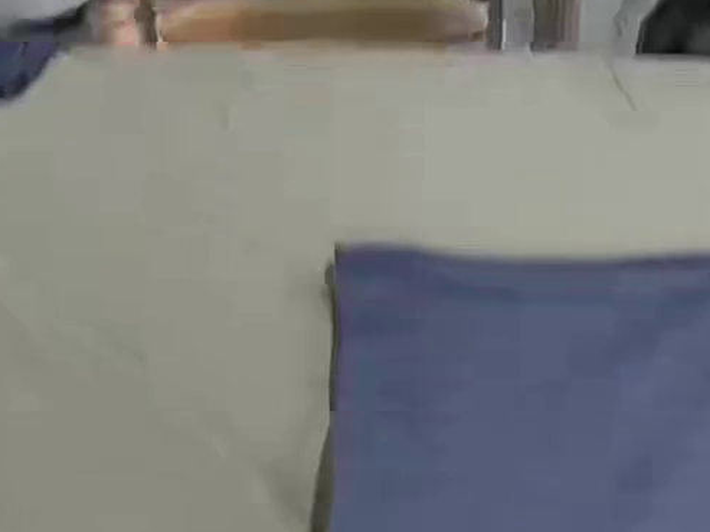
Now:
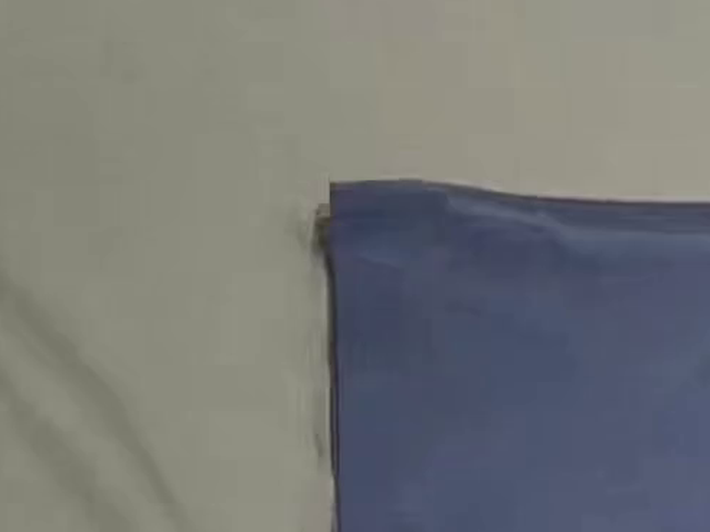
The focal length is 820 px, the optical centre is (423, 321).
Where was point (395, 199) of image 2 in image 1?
[386, 259]
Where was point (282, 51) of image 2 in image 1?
[295, 186]
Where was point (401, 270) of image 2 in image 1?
[383, 303]
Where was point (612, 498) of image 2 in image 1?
[528, 418]
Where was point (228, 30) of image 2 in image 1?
[254, 174]
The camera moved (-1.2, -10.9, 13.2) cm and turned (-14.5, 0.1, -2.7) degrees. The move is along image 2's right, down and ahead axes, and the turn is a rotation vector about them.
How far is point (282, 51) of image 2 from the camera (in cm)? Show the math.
In image 1: (295, 186)
Lens distortion: too large to triangulate
Depth by eye ≈ 44.0 cm
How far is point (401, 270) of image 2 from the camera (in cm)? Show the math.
In image 1: (383, 303)
Lens distortion: small
With the camera's turn undone = (383, 303) rotated by (14.5, -0.1, 2.7) degrees = (386, 88)
Parallax in y = 88 - 270 = -182 px
Pixels from centre = 88 - 321 = -233 px
Depth = (focal length · move down - pixels from centre · move ahead) / parallax = (820 · (-10.9) - (-233) · 13.2) / (-182) = (-8938 - (-3075.6)) / (-182) = -5862.4 / (-182) = 32.2 cm
